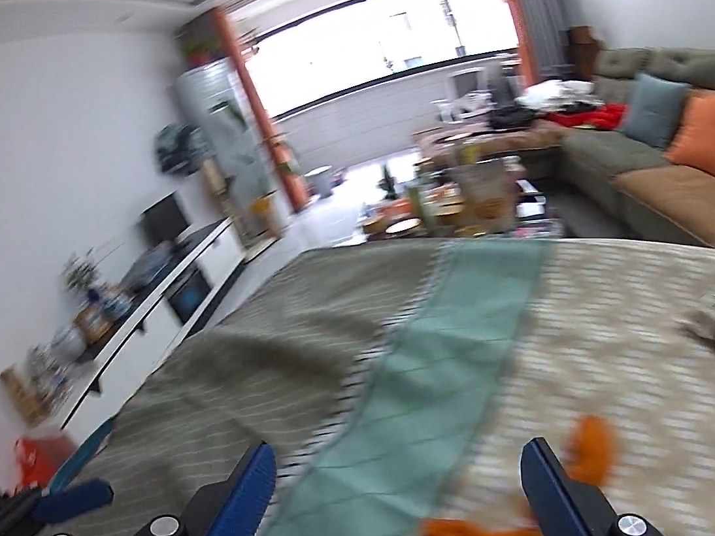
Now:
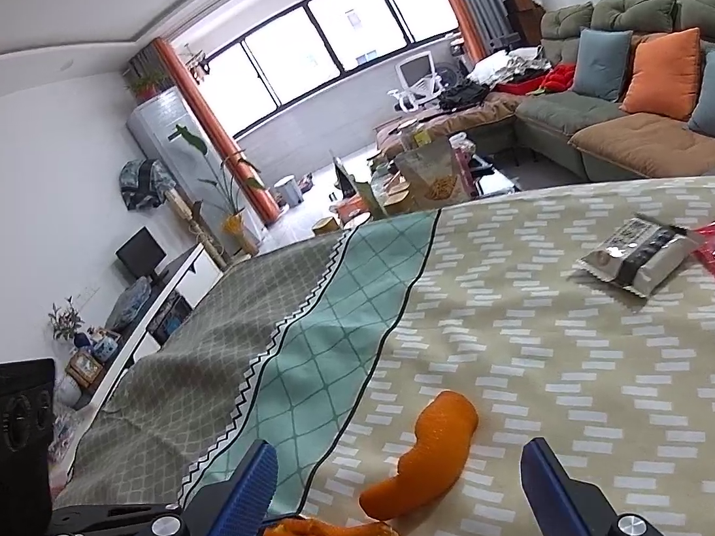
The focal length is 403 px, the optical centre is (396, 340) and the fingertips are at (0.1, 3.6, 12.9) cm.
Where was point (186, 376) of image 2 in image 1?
[272, 358]
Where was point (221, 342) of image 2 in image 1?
[313, 329]
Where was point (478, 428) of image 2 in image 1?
[614, 450]
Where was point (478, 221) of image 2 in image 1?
[586, 260]
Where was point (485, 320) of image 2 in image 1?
[604, 354]
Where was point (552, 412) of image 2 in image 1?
[669, 441]
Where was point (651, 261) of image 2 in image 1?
out of view
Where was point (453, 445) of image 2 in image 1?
[600, 464]
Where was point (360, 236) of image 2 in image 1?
[463, 249]
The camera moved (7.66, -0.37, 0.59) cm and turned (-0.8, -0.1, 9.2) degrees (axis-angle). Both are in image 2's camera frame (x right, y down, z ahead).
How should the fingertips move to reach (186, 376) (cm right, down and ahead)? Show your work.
Match in image 1: (272, 358)
Lens distortion: too large to triangulate
Depth ~ 29.2 cm
Right of the camera ~ -16.9 cm
Down from the camera ~ 2.8 cm
From the fingertips = (right, down, depth) - fingertips = (-16.9, 2.8, 29.2) - (0.1, 3.6, 12.9) = (-17.0, -0.8, 16.3) cm
Between the fingers? no
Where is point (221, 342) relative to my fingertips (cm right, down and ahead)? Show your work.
Match in image 1: (313, 329)
Lens distortion: too large to triangulate
Depth ~ 30.3 cm
Right of the camera ~ -14.1 cm
Down from the camera ~ 0.1 cm
From the fingertips = (right, down, depth) - fingertips = (-14.1, 0.1, 30.3) - (0.1, 3.6, 12.9) = (-14.2, -3.5, 17.4) cm
Between the fingers? no
